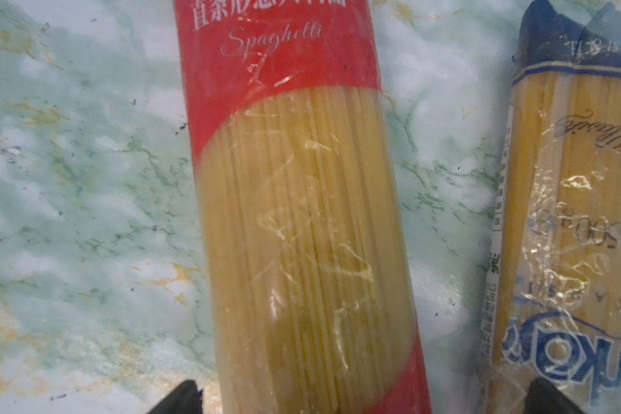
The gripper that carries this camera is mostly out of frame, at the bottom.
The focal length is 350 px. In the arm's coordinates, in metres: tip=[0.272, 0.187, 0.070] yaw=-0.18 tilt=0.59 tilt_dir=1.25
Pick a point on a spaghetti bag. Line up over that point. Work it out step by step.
Spaghetti bag: pixel (326, 408)
Going straight down, the gripper lands at: (350, 366)
Error right in the image ≈ -0.008 m
Error up in the image ≈ -0.012 m
Image right, in the arm's axes = (cos(yaw), sin(yaw)) = (cos(-0.18), sin(-0.18)) = (0.984, -0.179)
Image up, in the arm's axes = (-sin(yaw), cos(yaw)) = (0.179, 0.984)
Move = error right × image right + error up × image up = -0.008 × (0.984, -0.179) + (-0.012) × (0.179, 0.984) = (-0.010, -0.010) m
Goal = tip + move = (0.272, 0.187) + (-0.010, -0.010) = (0.262, 0.177) m
Distance to move = √((-0.010)² + (-0.010)²) = 0.014 m
Lined up already (within 0.02 m)? 0.014 < 0.02, so yes
